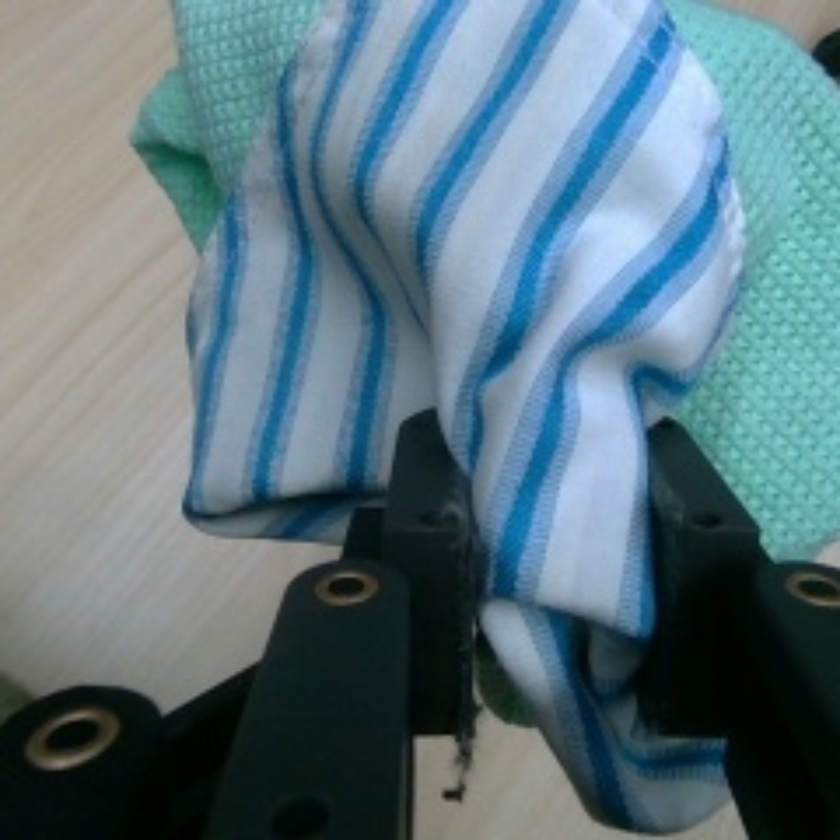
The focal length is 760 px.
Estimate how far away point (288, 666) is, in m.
0.061
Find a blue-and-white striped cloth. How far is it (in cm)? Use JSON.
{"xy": [470, 260], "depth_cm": 8.3}
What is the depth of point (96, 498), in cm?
26.3
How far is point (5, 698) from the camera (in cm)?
21.5
